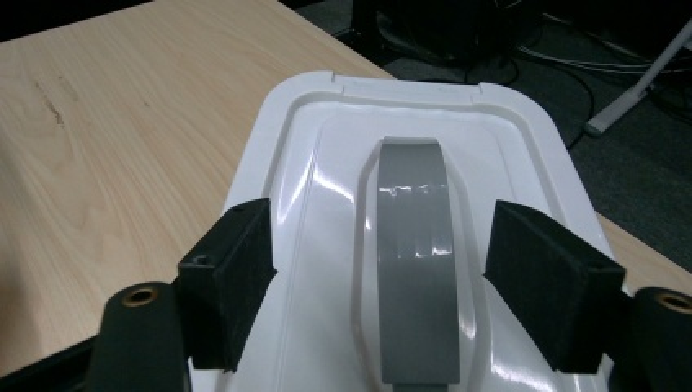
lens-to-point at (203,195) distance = 32 cm
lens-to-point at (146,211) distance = 31 cm
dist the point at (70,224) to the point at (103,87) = 19 cm
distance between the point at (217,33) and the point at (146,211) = 30 cm
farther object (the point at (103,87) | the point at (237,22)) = The point at (237,22)
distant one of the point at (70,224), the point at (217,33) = The point at (217,33)
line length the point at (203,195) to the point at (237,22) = 31 cm
